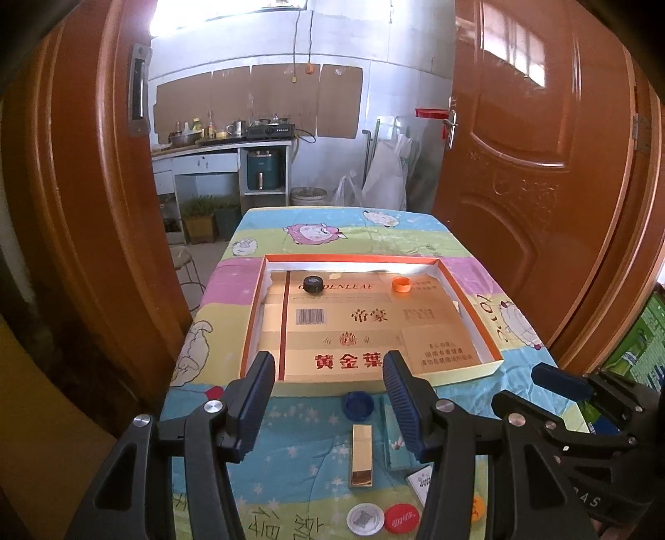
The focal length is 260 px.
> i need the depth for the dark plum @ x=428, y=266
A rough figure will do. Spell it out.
Dark plum not visible
